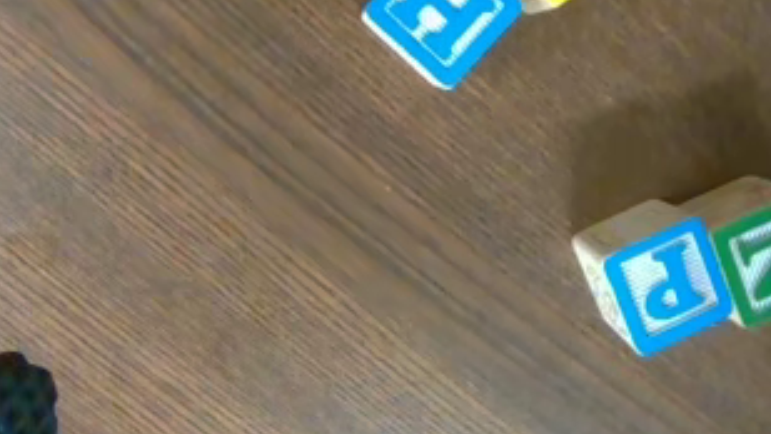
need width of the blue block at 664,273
Roughly 1.1 inches
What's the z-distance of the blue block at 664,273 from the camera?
Roughly 8.5 inches
